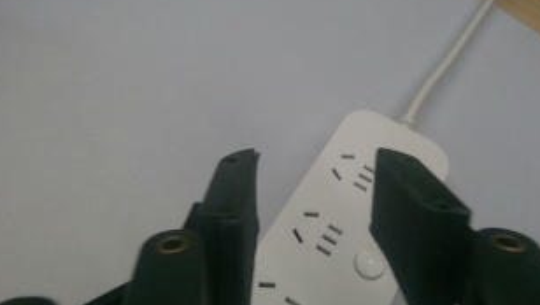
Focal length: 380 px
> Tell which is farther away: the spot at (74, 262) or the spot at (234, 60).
It would be the spot at (234, 60).
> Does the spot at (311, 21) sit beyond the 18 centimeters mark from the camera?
yes
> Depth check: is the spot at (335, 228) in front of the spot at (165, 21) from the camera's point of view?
yes
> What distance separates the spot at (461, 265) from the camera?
Depth: 7.4 centimeters.
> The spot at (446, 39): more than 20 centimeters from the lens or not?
yes
